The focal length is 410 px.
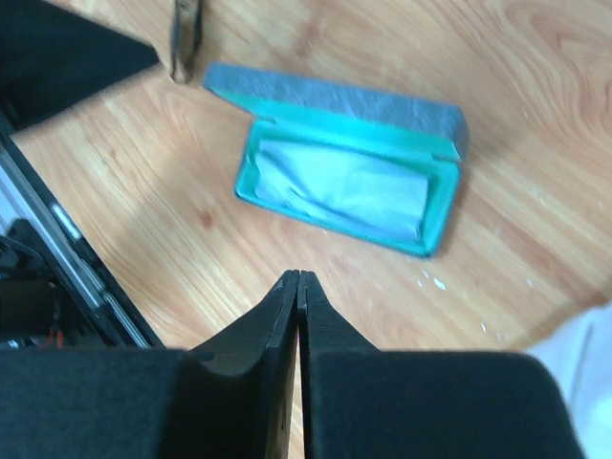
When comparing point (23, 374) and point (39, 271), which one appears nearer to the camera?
point (23, 374)

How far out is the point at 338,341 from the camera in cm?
8.3

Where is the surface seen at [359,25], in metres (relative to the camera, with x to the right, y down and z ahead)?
(0.039, -0.151, 0.301)

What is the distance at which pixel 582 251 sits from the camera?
0.788ft

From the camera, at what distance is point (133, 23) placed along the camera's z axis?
1.299 feet

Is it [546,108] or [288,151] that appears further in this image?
[288,151]

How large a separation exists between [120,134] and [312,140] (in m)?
0.211

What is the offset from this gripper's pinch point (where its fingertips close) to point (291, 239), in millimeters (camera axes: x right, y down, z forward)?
(-9, -11, 173)

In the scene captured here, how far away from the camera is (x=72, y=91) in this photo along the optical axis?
193 millimetres

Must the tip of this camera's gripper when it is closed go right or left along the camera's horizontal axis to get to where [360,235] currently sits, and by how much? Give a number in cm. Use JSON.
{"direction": "right", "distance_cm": 4.1}

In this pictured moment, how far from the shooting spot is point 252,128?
0.318 metres

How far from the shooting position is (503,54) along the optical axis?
0.851ft

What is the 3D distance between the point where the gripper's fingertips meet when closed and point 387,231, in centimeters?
14.7

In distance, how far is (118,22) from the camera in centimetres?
40.5

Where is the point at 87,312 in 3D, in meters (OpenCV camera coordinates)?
(-0.217, 0.082, 0.412)

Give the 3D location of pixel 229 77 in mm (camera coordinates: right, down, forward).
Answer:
(-45, -91, 247)

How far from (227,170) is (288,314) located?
0.264 metres

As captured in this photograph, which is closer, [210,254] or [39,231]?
[210,254]

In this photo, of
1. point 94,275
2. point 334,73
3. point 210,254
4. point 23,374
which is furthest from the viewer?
point 94,275

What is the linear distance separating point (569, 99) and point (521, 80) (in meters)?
0.030

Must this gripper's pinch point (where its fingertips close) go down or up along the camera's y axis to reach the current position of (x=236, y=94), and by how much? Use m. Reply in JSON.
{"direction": "up", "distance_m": 0.100}

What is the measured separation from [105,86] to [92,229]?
25.3 cm

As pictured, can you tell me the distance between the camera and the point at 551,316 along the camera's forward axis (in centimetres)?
24.6

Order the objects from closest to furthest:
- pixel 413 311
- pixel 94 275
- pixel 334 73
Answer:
pixel 413 311
pixel 334 73
pixel 94 275

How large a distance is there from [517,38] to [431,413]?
11.47 inches

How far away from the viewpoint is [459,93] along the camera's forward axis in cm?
27.0

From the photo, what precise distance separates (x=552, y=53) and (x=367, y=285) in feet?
0.624
